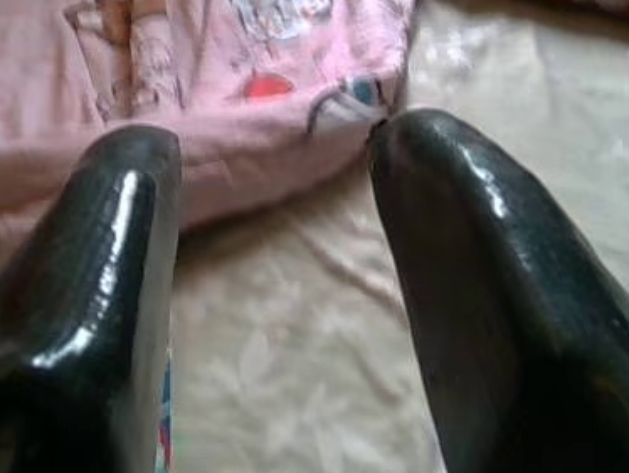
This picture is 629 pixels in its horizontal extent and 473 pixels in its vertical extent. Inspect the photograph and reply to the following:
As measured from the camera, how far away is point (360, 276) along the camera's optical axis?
0.61 metres

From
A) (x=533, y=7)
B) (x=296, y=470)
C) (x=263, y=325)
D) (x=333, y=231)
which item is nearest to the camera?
(x=296, y=470)

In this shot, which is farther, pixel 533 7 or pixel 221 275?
pixel 533 7

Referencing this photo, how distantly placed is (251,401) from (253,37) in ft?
1.72

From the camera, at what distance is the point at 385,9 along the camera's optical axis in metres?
0.88

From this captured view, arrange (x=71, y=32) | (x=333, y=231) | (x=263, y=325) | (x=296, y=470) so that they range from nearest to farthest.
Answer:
(x=296, y=470) → (x=263, y=325) → (x=333, y=231) → (x=71, y=32)

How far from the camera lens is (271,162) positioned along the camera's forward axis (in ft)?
2.04

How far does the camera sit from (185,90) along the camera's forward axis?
0.74 m

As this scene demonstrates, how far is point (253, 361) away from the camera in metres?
0.53

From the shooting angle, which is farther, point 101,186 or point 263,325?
point 263,325

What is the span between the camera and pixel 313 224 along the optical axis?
2.132ft

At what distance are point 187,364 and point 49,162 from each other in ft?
0.66

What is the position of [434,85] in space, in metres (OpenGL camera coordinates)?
(0.150, 0.192, -0.848)

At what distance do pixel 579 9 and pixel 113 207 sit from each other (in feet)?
3.58

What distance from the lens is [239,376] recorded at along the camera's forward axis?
0.52 meters

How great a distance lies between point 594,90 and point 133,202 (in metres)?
0.89

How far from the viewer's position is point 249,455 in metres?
0.48

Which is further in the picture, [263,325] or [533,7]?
[533,7]

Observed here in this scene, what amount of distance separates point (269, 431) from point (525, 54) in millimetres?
655

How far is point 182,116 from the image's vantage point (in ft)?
1.98

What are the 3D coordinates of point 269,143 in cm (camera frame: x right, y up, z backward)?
(-4.3, 8.6, -61.8)

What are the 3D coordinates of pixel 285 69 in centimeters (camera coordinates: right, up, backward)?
(-3.8, 20.8, -82.3)

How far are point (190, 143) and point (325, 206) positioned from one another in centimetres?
15.7
